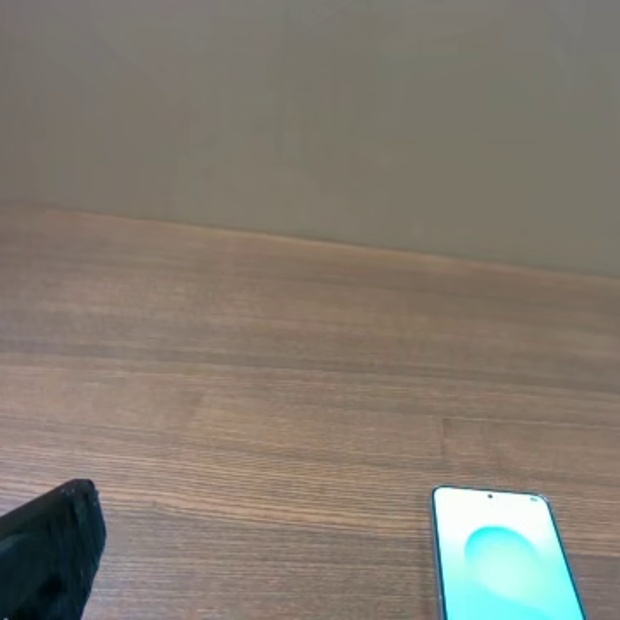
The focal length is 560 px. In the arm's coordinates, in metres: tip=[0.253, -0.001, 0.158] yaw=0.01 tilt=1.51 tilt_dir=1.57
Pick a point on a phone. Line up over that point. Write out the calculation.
Phone: at (505, 576)
Where the gripper would land: below the image
Error right in the image: about 0.089 m
Error up in the image: about 0.110 m
Image right, in the arm's axes = (cos(yaw), sin(yaw)) = (cos(0.01), sin(0.01)) = (1.000, 0.010)
Image up, in the arm's axes = (-sin(yaw), cos(yaw)) = (-0.010, 1.000)
Move = error right * image right + error up * image up = 0.089 * (1.000, 0.010) + 0.110 * (-0.010, 1.000) = (0.088, 0.111) m
Goal = tip + move = (0.253, -0.001) + (0.088, 0.111) = (0.341, 0.110) m
Length of the move = sqrt(0.088^2 + 0.111^2) = 0.142 m
Already lined up (within 0.02 m)? 0.142 >= 0.02, so no
